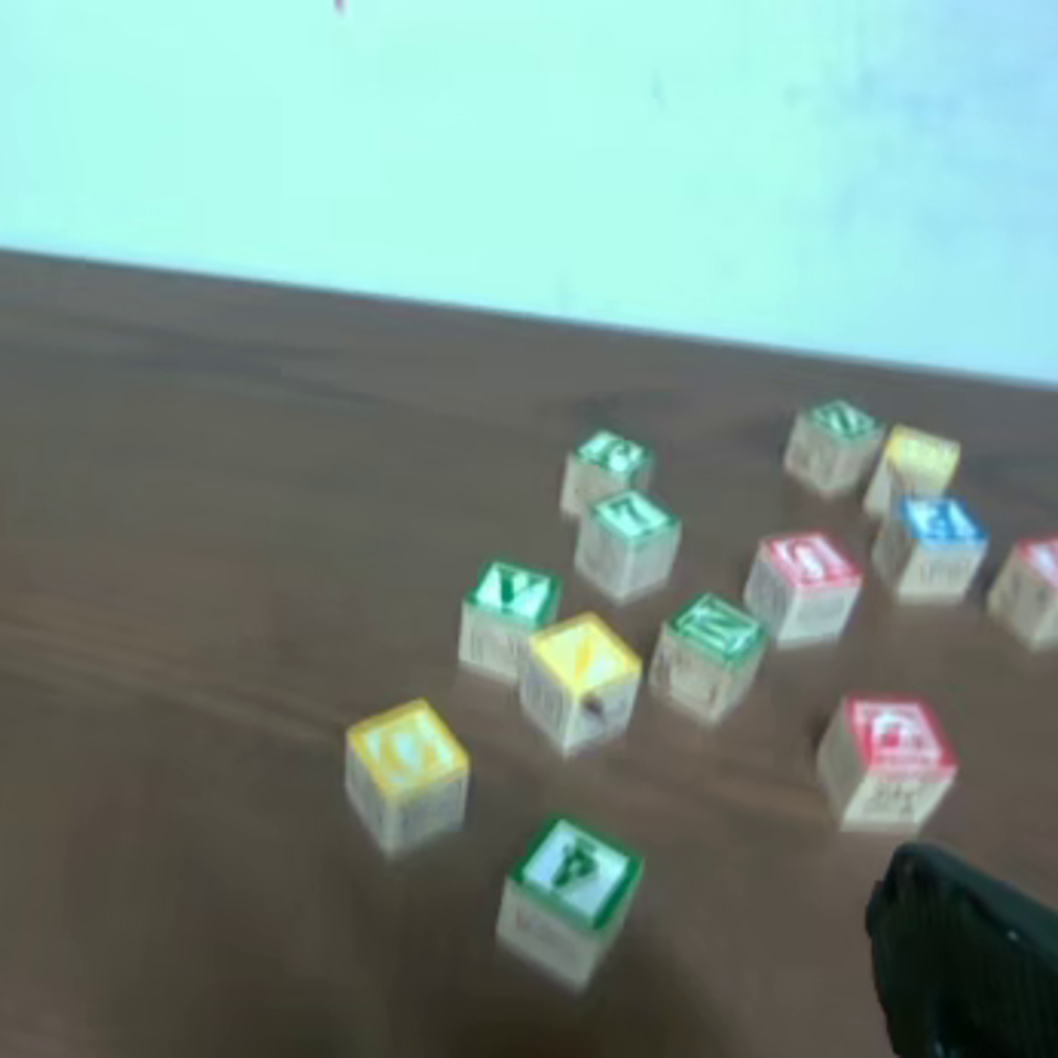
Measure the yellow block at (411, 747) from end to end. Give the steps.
Actual size ≈ 2.9 cm
Edge pixels: (366, 766), (448, 733)
Size in pixels = √((448 - 366)² + (766 - 733)²) = 88 px
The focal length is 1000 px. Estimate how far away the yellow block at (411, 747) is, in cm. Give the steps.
Depth = focal length × actual size / size in pixels = 1000 × 2.9 / 88 = 33.0 cm
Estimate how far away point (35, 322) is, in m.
0.590
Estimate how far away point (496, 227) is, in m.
0.586
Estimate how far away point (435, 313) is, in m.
0.613
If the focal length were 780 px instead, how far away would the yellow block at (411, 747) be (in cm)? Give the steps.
Depth = focal length × actual size / size in pixels = 780 × 2.9 / 88 = 25.7 cm
